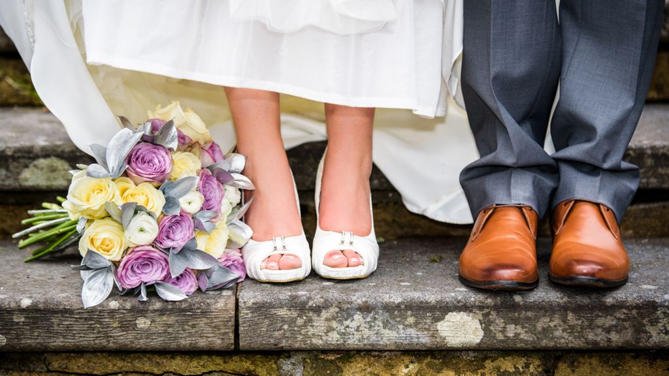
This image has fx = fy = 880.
**Question:** How do the point at column 225, row 133 and the white peep-toe shoe at column 342, row 244 compare, which is closer to the camera?
**Answer:** Looks like the white peep-toe shoe at column 342, row 244.

**Question:** Where along the depth axis is the bridal bouquet, counting from the camera? (Unit: cm)
**Answer:** Roughly 113 cm from the viewpoint.

**Question:** Please compute the straight-line distance between the brown leather shoe at column 587, row 246 and the white peep-toe shoe at column 342, row 244. (Unit: cm)
**Answer:** I get 33 cm.

**Question:** Can you tell how far the point at column 255, row 63 is from the camera? (Unit: cm)
**Answer:** Its depth is about 120 cm.

**Question:** which one is more distant the point at column 383, row 140 or the brown leather shoe at column 587, row 246
**Answer:** The point at column 383, row 140 is deeper.

**Question:** Estimate the true distance between the point at column 255, row 63 and the bridal bouquet at column 149, row 212. (Unit: cm)
**Answer:** roughly 25 cm

**Question:** What is the distance between the camera and the point at column 514, row 227? (Unit: cm)
**Answer:** It's roughly 120 cm from the lens.

